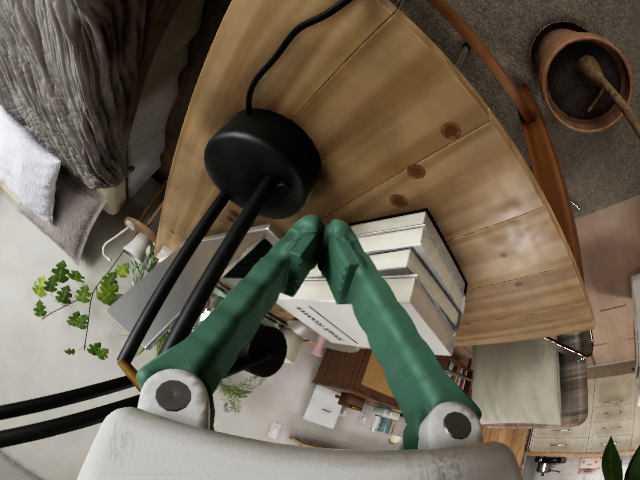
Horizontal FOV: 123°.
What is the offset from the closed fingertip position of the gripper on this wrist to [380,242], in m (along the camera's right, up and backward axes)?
(0.058, -0.002, -0.111)

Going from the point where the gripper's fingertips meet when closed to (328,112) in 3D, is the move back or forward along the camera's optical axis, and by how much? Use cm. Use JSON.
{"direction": "forward", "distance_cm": 5.0}

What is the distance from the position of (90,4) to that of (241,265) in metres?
0.658

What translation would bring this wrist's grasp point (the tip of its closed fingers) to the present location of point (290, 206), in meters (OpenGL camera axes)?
(-0.028, 0.031, -0.096)

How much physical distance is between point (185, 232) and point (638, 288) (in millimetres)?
1958

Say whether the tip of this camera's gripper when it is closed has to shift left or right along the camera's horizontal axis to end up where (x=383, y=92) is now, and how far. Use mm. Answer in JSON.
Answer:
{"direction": "right", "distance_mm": 45}

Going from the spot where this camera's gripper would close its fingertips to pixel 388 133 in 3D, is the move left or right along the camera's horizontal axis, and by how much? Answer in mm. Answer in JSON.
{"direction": "right", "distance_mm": 54}

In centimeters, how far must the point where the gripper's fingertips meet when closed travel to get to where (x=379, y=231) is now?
13.1

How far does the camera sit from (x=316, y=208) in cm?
33.8

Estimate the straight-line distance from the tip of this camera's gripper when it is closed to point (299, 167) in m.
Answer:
0.092

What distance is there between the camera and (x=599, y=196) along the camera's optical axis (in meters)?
0.801

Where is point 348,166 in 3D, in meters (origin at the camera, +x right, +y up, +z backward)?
(0.026, 0.067, -0.268)

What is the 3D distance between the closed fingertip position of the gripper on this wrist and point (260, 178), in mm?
99

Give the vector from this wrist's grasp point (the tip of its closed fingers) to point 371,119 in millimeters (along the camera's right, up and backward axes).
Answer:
(39, 94, -41)

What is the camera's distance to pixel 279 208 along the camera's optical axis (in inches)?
10.85

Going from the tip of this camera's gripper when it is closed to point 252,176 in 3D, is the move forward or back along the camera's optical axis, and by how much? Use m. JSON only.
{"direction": "forward", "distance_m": 0.069}

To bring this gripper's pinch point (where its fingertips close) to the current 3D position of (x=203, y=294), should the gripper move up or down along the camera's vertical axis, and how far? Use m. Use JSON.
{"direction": "down", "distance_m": 0.036}

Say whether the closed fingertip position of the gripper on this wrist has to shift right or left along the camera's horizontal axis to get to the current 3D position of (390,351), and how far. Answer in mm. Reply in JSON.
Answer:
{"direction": "right", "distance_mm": 26}

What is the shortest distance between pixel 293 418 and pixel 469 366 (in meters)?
1.819

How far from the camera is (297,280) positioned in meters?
0.143
